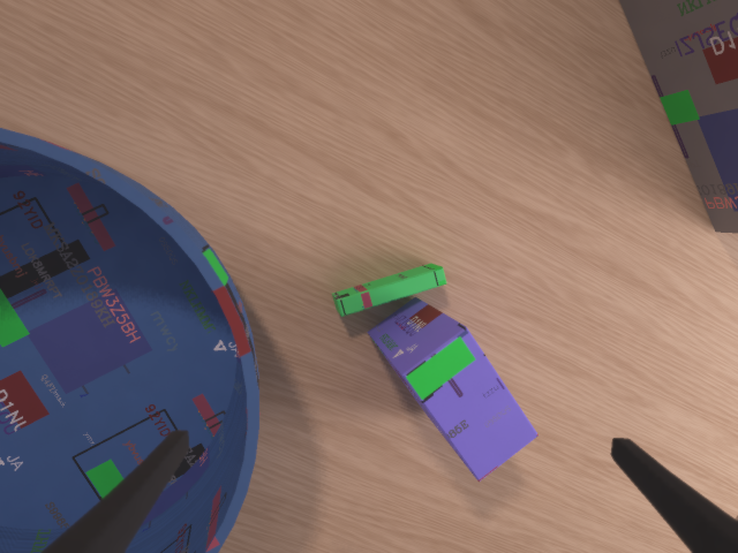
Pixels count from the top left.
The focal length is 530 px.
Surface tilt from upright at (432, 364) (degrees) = 90°
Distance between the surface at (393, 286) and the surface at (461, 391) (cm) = 7.3 centimetres
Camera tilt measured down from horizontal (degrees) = 77°
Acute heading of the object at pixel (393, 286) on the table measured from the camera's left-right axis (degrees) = 16°
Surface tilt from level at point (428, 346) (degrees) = 90°
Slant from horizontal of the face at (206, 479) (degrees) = 82°
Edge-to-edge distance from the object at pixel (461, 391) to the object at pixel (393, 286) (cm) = 0.7 centimetres
